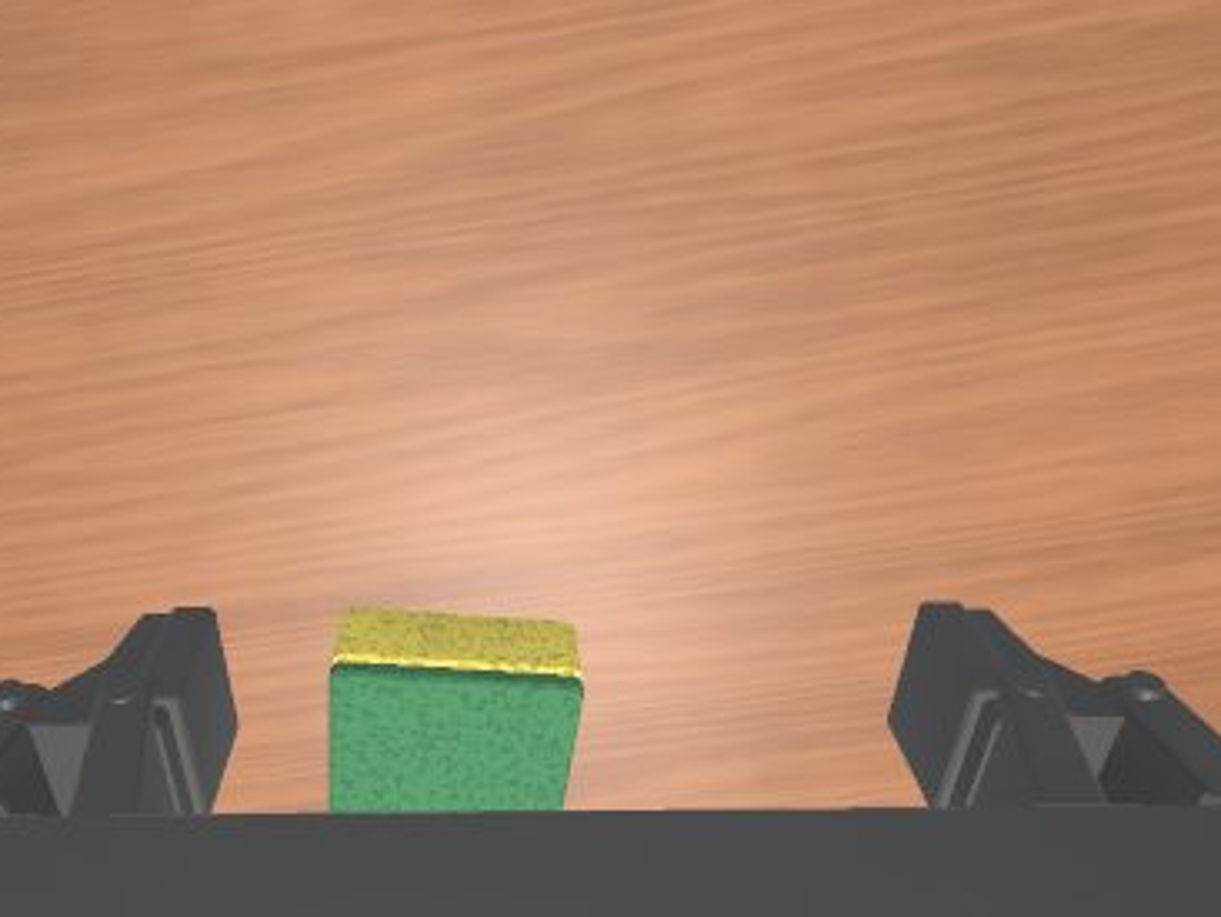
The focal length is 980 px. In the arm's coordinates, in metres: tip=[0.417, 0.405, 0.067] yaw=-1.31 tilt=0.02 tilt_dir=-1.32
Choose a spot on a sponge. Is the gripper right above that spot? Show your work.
Sponge: at (452, 711)
Going straight down, the gripper lands at: (533, 398)
Error right in the picture ~ -0.022 m
Error up in the picture ~ -0.074 m
Picture right, in the arm's axes = (cos(yaw), sin(yaw)) = (cos(-1.31), sin(-1.31)) = (0.258, -0.966)
Picture up, in the arm's axes = (-sin(yaw), cos(yaw)) = (0.966, 0.258)
Move = error right * picture right + error up * picture up = -0.022 * (0.258, -0.966) + (-0.074) * (0.966, 0.258) = (-0.077, 0.002) m
Target = tip + move = (0.417, 0.405) + (-0.077, 0.002) = (0.340, 0.407) m
Length of the move = sqrt((-0.077)**2 + 0.002**2) = 0.077 m
Lined up (within 0.02 m)? 0.077 >= 0.02, so no
